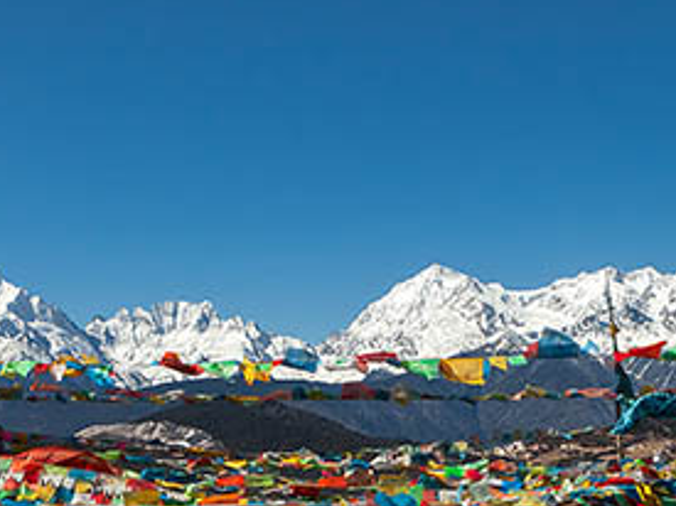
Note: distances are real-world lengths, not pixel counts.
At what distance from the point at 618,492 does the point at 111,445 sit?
9.10 metres

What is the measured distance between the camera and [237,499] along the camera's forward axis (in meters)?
9.85

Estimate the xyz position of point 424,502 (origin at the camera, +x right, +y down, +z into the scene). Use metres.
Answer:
(0.76, 2.18, 8.77)

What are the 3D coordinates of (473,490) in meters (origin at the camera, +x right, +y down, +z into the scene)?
(1.38, 2.41, 10.16)

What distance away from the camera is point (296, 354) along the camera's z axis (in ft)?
45.6

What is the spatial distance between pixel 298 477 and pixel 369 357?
1800 millimetres

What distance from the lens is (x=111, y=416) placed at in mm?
70055

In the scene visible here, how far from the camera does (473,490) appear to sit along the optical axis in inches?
400

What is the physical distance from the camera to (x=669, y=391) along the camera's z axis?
41.7ft

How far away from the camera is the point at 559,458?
1932 centimetres

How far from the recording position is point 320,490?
10.9 m

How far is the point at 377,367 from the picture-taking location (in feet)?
44.2

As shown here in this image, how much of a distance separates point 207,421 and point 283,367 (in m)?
19.8

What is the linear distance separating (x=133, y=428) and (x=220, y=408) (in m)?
5.12

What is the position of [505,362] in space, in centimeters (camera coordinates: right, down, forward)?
(204, 133, 1221)

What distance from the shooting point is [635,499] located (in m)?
8.62
